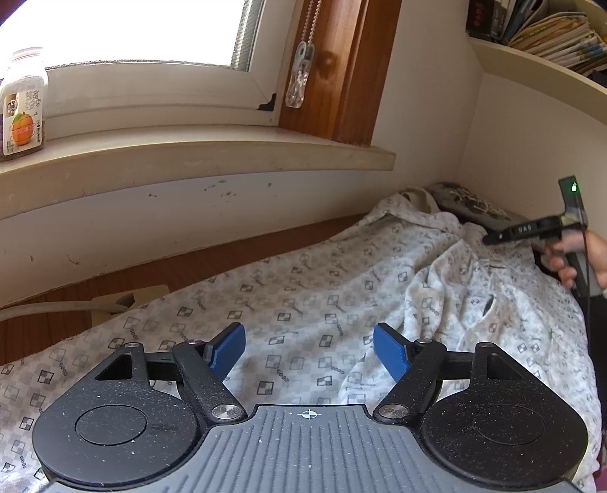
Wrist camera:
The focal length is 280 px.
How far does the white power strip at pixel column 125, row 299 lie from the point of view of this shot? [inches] 7.1 in.
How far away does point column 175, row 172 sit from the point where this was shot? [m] 0.173 m.
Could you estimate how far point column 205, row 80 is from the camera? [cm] 26.5 cm.
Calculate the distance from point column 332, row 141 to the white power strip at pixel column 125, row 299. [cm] 27.3 cm.
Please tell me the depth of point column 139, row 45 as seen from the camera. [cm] 20.2 cm.
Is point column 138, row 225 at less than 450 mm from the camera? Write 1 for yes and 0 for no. 1
